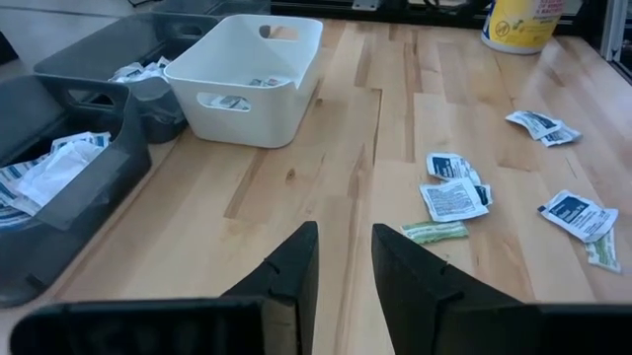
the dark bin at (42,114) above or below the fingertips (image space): Above.
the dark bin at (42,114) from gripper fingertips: 15 in.
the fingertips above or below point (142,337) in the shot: Above.
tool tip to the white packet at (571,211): 12 in.
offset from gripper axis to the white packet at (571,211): Right: 9 in / down: 3 in.
